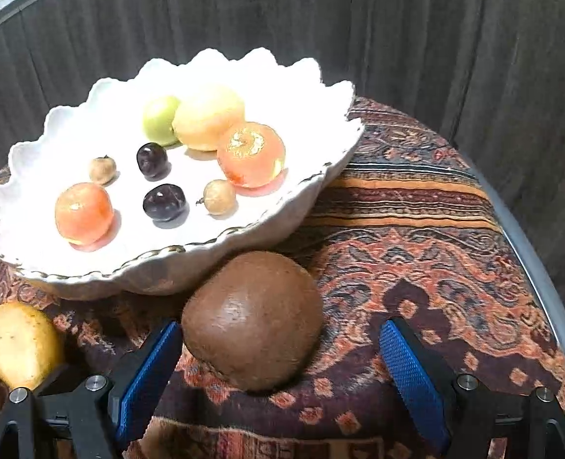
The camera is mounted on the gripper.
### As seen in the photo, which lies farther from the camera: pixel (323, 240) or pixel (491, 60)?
Pixel (491, 60)

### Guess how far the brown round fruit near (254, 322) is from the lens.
Approximately 10.7 cm

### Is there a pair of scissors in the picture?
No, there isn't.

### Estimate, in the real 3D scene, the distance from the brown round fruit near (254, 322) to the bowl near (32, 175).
Approximately 23.4 cm

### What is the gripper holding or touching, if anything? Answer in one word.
Nothing

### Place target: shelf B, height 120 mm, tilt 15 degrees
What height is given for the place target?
120 mm

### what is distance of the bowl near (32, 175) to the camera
Approximately 19.0 cm

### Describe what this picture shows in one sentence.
A white scalloped bowl with several small fruits sits on a patterned cloth, with a brown round object in front of it between the open jaws of a gripper.

